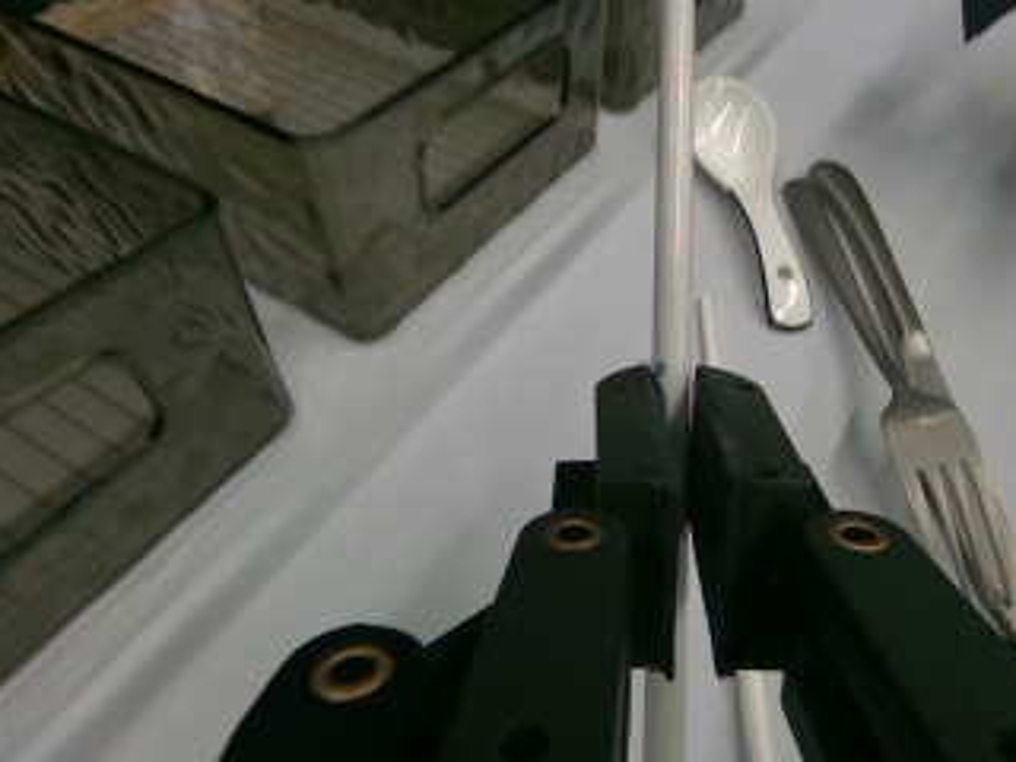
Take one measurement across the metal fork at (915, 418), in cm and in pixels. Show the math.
Real size ≈ 2.2 cm
Opposite edges: (883, 433), (953, 403)
Size in pixels = √((953 - 883)² + (433 - 403)²) = 76 px
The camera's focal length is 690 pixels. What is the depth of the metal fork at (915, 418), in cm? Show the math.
Distance = focal length · real size / size in pixels = 690 · 2.2 / 76 = 20.0 cm
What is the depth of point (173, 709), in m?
0.159
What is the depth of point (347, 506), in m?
0.194
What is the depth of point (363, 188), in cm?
18.9
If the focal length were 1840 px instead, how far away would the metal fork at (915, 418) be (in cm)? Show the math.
Distance = focal length · real size / size in pixels = 1840 · 2.2 / 76 = 53.3 cm
